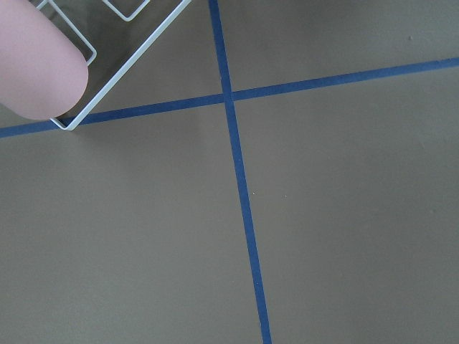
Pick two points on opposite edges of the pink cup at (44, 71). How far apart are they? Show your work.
Actual size ~ 8.1 cm
Endpoints: (44, 16), (44, 119)
Size in pixels = 119 - 16 = 103 px
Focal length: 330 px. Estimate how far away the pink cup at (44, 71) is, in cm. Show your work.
Depth = focal length * actual size / size in pixels = 330 * 8.1 / 103 = 26.0 cm
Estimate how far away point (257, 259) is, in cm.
36.7
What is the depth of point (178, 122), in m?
0.36
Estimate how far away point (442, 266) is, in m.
0.38
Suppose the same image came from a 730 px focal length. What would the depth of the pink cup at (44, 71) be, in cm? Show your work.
Depth = focal length * actual size / size in pixels = 730 * 8.1 / 103 = 57.4 cm
